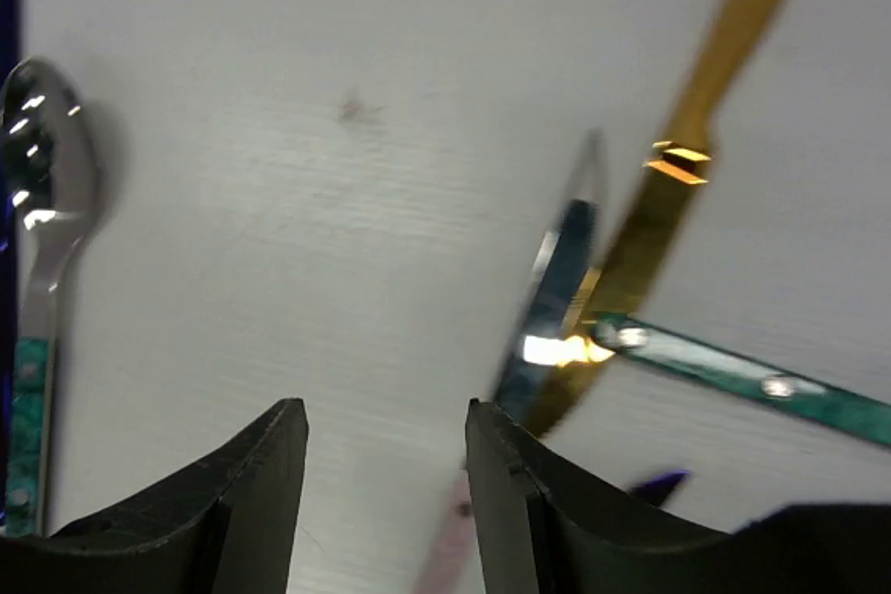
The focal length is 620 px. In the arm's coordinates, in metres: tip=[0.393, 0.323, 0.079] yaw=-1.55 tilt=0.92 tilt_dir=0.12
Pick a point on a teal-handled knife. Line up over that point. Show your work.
Teal-handled knife: at (734, 370)
Where the gripper would land: (414, 397)
Gap right in the picture ≈ 0.105 m
Gap up in the picture ≈ 0.009 m
Picture right, in the arm's axes = (cos(yaw), sin(yaw)) = (cos(-1.55), sin(-1.55)) = (0.021, -1.000)
Picture up, in the arm's axes = (-sin(yaw), cos(yaw)) = (1.000, 0.021)
Move = gap right · picture right + gap up · picture up = 0.105 · (0.021, -1.000) + 0.009 · (1.000, 0.021) = (0.011, -0.105) m
Target = tip + move = (0.393, 0.323) + (0.011, -0.105) = (0.404, 0.218) m
Distance to move = √(0.011² + (-0.105)²) = 0.106 m
Lined up already (within 0.02 m)? 0.106 ≥ 0.02, so no
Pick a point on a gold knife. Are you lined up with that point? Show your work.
Gold knife: at (687, 157)
Where the gripper would land: (414, 397)
Gap right in the picture ≈ 0.093 m
Gap up in the picture ≈ 0.079 m
Picture right, in the arm's axes = (cos(yaw), sin(yaw)) = (cos(-1.55), sin(-1.55)) = (0.021, -1.000)
Picture up, in the arm's axes = (-sin(yaw), cos(yaw)) = (1.000, 0.021)
Move = gap right · picture right + gap up · picture up = 0.093 · (0.021, -1.000) + 0.079 · (1.000, 0.021) = (0.081, -0.091) m
Target = tip + move = (0.393, 0.323) + (0.081, -0.091) = (0.474, 0.232) m
Distance to move = √(0.081² + (-0.091)²) = 0.122 m
Lined up (within 0.02 m)? 0.122 ≥ 0.02, so no
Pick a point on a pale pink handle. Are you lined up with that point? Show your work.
Pale pink handle: at (553, 299)
Where the gripper would land: (414, 397)
Gap right in the picture ≈ 0.049 m
Gap up in the picture ≈ 0.033 m
Picture right, in the arm's axes = (cos(yaw), sin(yaw)) = (cos(-1.55), sin(-1.55)) = (0.021, -1.000)
Picture up, in the arm's axes = (-sin(yaw), cos(yaw)) = (1.000, 0.021)
Move = gap right · picture right + gap up · picture up = 0.049 · (0.021, -1.000) + 0.033 · (1.000, 0.021) = (0.034, -0.048) m
Target = tip + move = (0.393, 0.323) + (0.034, -0.048) = (0.427, 0.275) m
Distance to move = √(0.034² + (-0.048)²) = 0.059 m
Lined up (within 0.02 m)? 0.059 ≥ 0.02, so no
